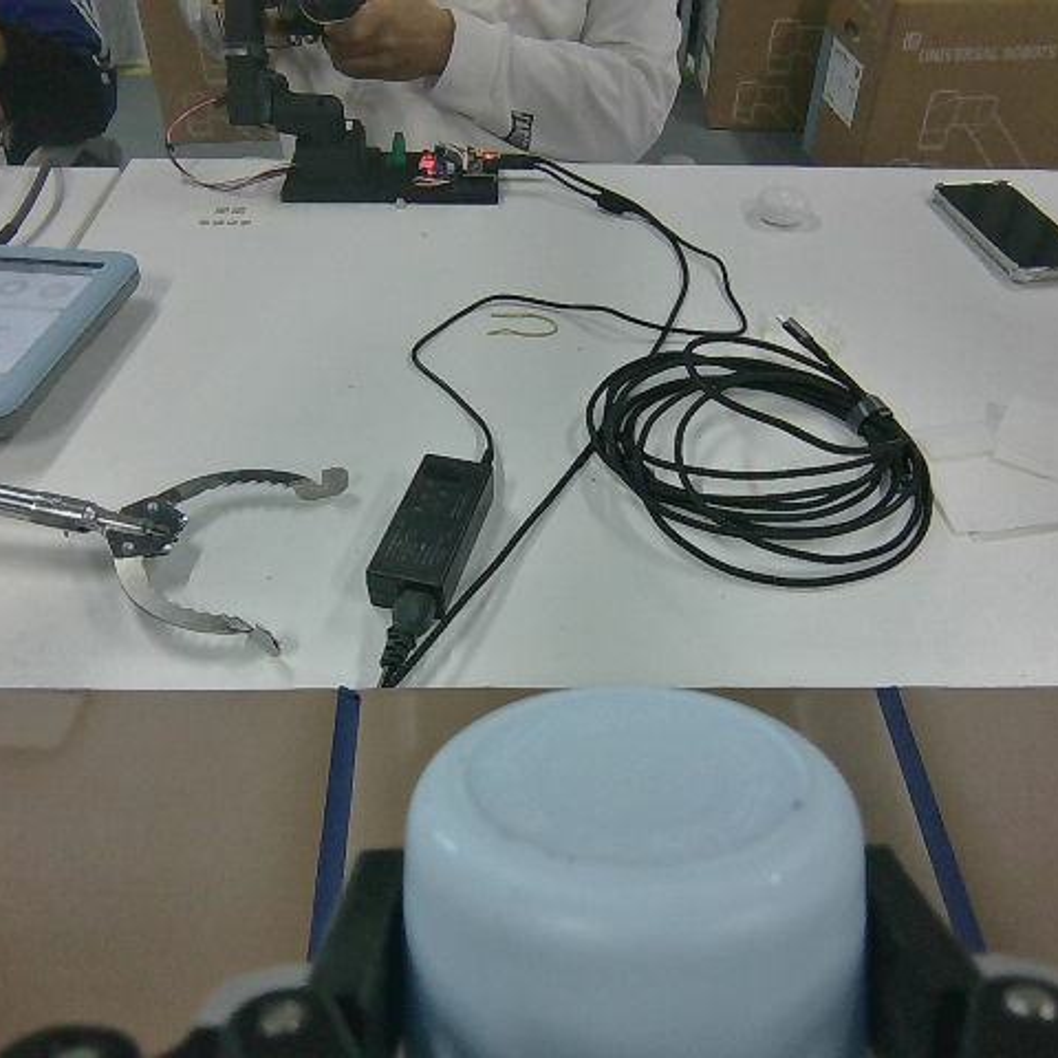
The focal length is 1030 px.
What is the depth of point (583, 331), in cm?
79.0
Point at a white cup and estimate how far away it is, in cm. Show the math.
Position in the image: (638, 860)
Opposite edges: (406, 872), (862, 872)
Apparent size = 862 - 406 = 456 px
Physical size ≈ 5.5 cm
Depth = focal length · physical size / apparent size = 1030 · 5.5 / 456 = 12.4 cm
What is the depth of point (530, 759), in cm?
13.3
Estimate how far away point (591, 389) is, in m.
0.739
